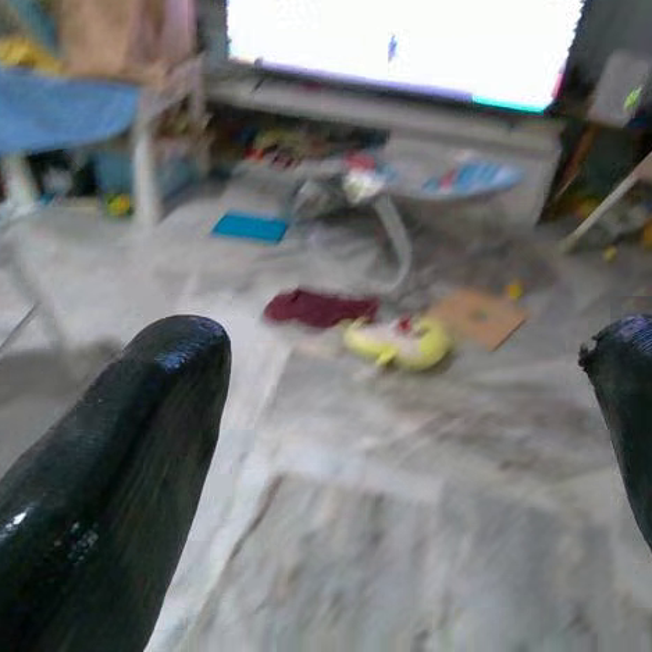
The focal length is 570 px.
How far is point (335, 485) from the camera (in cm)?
100.2
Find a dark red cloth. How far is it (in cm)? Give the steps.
Location: (296, 305)
Opposite edges: (269, 303), (376, 315)
Apparent size = sqrt((376 - 269)^2 + (315 - 303)^2) = 108 px
Real size ≈ 26.6 cm
Depth = focal length * real size / apparent size = 570 * 26.6 / 108 = 140.4 cm
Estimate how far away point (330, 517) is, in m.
0.950
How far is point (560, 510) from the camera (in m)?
1.008
